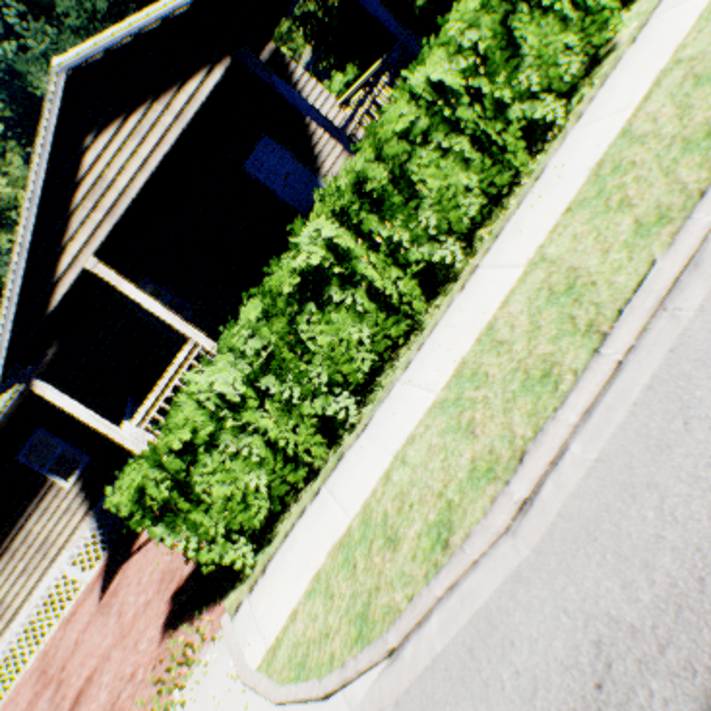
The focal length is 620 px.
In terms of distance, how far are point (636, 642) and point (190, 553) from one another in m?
5.74

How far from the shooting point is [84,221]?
11333mm

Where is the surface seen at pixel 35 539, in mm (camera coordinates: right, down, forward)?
(-8770, 5048, 16193)

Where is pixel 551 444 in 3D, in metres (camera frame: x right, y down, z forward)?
(1.53, 0.71, 5.02)

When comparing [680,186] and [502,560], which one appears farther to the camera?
[680,186]

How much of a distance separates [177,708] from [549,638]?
5.68 meters

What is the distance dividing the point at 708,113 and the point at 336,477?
214 inches

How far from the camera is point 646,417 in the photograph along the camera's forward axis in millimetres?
4570

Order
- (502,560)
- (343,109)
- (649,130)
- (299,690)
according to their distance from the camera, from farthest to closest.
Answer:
1. (343,109)
2. (649,130)
3. (299,690)
4. (502,560)

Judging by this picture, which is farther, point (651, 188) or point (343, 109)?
point (343, 109)

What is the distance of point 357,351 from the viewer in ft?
27.8

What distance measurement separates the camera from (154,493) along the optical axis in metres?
7.56

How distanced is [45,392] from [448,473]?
8769mm

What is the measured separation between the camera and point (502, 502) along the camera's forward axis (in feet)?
16.5

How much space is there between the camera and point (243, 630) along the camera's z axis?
7.28 metres

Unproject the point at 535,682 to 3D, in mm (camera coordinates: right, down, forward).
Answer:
(1103, 2037, 3886)

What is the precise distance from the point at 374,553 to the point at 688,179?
174 inches

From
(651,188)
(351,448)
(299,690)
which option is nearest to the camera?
(299,690)

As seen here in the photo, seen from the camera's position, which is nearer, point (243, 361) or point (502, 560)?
point (502, 560)

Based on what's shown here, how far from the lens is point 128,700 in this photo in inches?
358

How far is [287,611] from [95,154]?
354 inches

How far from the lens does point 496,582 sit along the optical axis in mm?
4680

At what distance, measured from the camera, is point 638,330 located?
16.9 feet
